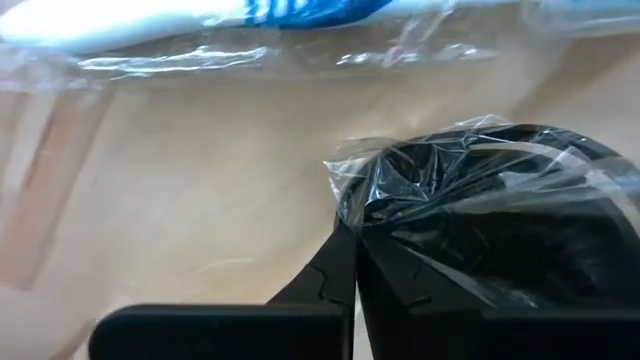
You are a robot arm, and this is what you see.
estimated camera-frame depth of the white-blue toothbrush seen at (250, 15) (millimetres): 66
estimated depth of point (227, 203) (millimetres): 94
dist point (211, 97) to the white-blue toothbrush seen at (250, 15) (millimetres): 21
